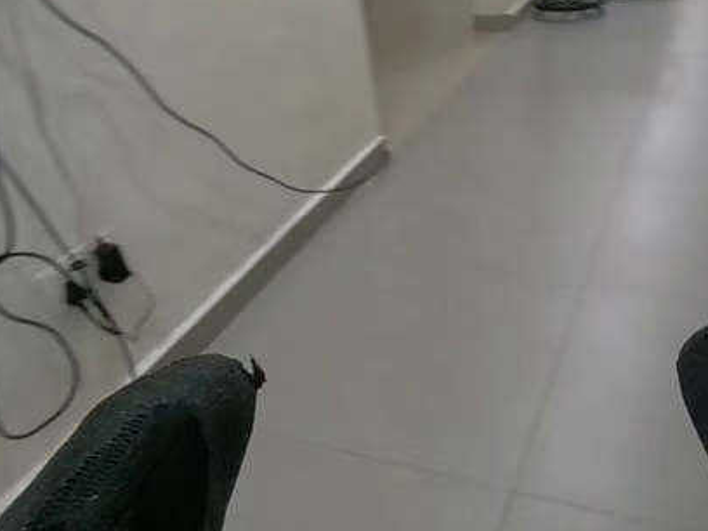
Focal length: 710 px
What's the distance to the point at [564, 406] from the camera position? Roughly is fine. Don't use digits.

One hundred eleven centimetres

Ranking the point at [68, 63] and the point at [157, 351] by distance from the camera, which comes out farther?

The point at [157, 351]

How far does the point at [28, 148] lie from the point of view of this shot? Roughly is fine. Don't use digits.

One hundred two centimetres

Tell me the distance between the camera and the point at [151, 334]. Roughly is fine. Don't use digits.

One hundred twenty-seven centimetres

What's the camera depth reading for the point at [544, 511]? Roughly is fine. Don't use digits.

Ninety-seven centimetres

